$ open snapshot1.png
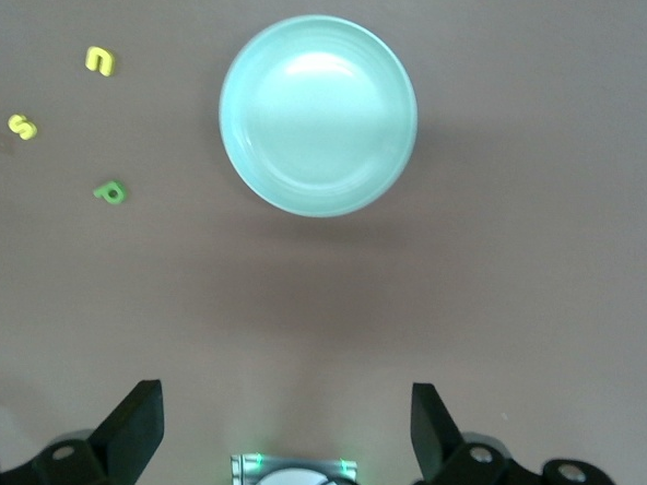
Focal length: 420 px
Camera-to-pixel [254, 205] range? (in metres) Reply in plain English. Approximately 0.491 m.
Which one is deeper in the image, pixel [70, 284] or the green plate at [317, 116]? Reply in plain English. My answer is pixel [70, 284].
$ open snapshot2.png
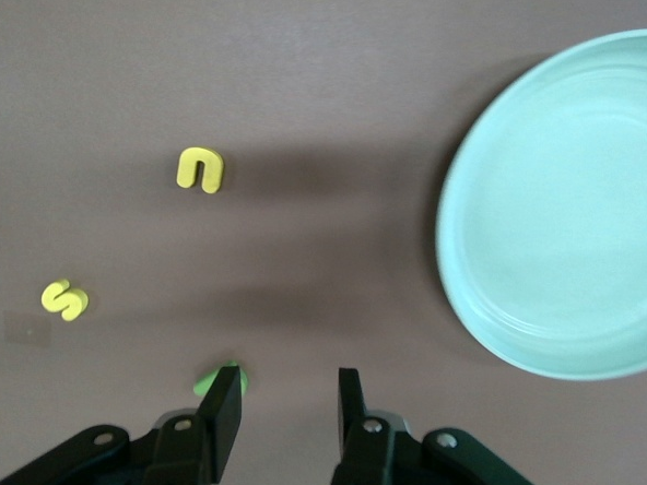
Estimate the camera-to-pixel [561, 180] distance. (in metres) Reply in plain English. Pixel [561, 180] sits about 0.249 m away.
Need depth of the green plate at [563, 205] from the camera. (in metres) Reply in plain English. 0.253 m from the camera.
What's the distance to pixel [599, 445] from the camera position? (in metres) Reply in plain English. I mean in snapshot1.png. 0.613 m from the camera.
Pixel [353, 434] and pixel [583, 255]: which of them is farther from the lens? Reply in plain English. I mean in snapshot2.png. Pixel [583, 255] is further.
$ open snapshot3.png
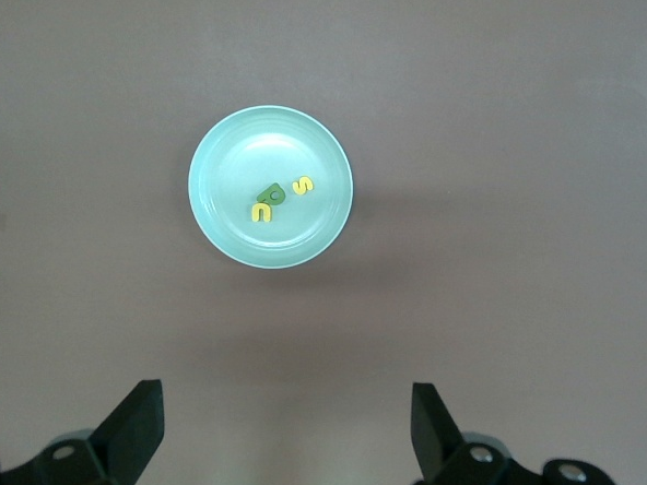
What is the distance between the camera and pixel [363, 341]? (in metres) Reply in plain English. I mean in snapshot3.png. I'd estimate 0.592 m.
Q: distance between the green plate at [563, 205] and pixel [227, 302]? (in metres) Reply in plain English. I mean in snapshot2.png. Somewhere around 0.214 m.
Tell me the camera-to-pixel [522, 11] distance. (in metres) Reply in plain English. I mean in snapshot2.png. The depth is 0.226 m.
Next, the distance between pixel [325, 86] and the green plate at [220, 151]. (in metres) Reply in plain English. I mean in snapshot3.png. 0.149 m or so.
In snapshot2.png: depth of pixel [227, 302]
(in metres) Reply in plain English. Close to 0.270 m.
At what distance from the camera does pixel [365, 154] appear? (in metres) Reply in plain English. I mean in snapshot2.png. Pixel [365, 154] sits about 0.245 m away.
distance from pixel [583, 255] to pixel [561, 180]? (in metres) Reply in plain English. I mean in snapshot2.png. It's about 0.051 m.
